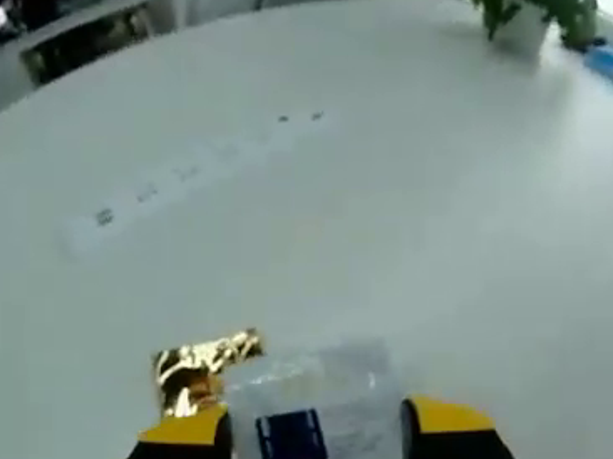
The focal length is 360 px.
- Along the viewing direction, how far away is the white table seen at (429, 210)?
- Around 0.262 m.
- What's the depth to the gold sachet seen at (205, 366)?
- Around 0.179 m.
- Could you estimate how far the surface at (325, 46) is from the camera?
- Around 0.547 m.
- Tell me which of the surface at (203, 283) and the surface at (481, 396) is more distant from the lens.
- The surface at (203, 283).
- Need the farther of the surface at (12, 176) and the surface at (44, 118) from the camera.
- The surface at (44, 118).
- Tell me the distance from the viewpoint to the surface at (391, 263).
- Around 0.228 m.
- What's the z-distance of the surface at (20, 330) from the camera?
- Around 0.189 m.
